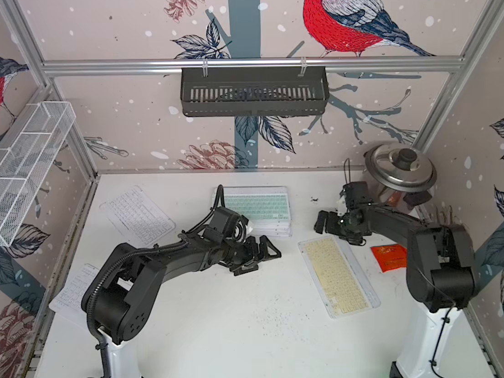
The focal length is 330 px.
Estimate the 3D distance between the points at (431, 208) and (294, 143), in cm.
51.4
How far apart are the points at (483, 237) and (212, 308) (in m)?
0.746
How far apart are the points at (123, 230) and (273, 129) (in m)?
0.608
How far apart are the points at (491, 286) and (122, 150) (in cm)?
120.5
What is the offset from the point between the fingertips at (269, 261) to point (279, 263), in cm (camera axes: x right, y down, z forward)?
3.7, 2.3, 8.0
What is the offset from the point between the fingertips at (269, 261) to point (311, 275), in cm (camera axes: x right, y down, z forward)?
13.0, 5.4, 5.9
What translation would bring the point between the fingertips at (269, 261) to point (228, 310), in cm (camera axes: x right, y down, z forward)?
-11.2, 13.2, -0.7
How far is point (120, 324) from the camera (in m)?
0.493
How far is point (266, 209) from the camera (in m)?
1.079
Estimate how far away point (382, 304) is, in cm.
90.6
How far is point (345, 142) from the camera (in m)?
1.199
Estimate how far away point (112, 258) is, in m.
0.536
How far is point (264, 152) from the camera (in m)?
1.222
